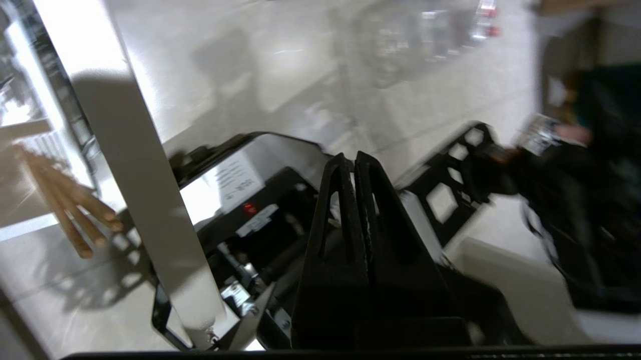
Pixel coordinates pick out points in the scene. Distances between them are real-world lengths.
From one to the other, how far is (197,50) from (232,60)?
9.6cm

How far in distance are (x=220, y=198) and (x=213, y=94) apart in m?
0.32

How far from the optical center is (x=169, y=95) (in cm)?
83.8

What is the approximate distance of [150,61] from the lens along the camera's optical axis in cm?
80.1

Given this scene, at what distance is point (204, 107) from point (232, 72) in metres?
0.13

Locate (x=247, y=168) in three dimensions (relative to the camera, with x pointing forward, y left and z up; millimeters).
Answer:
(789, 172, 36)

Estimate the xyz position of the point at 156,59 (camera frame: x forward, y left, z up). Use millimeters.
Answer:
(806, 399, 307)

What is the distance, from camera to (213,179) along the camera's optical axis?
75.2 cm

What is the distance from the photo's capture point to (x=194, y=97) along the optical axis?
871 mm

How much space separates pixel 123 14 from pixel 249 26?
0.30m

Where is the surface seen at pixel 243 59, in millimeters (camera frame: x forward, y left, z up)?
(921, 211, 351)

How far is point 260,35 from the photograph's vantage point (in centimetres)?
92.9

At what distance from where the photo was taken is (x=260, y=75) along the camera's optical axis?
3.145ft

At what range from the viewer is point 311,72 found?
103.8cm

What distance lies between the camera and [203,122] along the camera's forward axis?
0.91 metres

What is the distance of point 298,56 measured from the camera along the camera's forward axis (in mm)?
1003

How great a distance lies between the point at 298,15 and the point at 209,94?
36.3 centimetres

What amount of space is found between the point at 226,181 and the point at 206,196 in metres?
0.06
